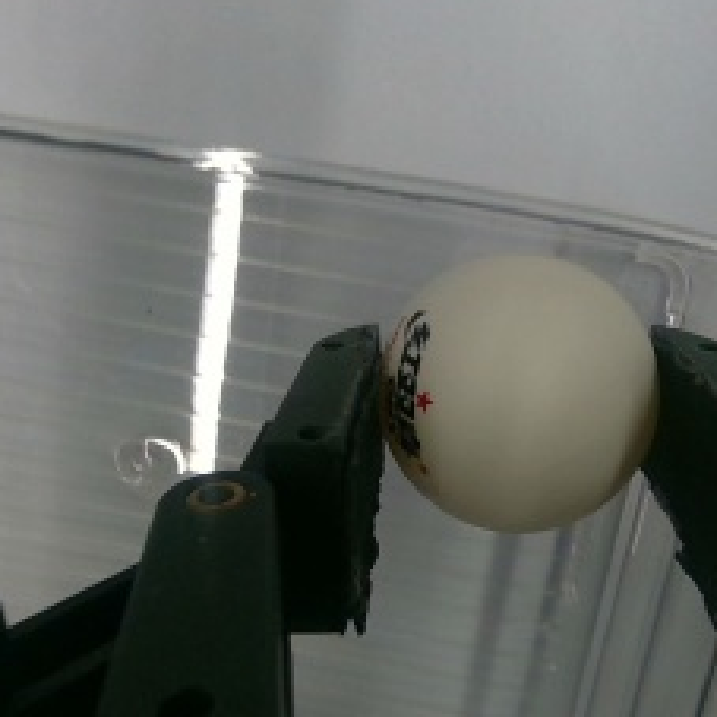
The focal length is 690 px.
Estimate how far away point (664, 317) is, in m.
0.166
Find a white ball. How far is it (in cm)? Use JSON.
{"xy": [522, 383], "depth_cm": 7.4}
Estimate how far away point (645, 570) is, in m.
0.180
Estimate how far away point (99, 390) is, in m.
0.178
